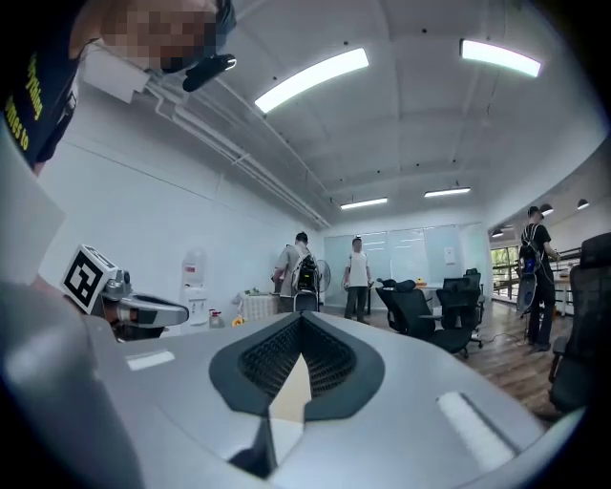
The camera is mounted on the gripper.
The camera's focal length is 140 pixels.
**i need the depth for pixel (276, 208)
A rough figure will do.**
Maybe 329 centimeters.

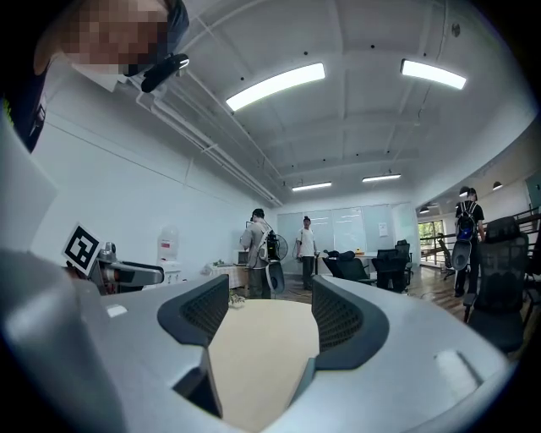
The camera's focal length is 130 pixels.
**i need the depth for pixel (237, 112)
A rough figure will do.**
Maybe 219 centimeters.

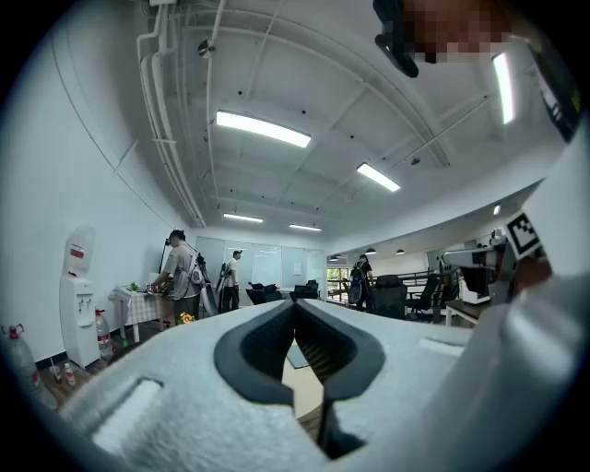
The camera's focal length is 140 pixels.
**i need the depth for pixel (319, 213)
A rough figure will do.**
Maybe 527 centimeters.

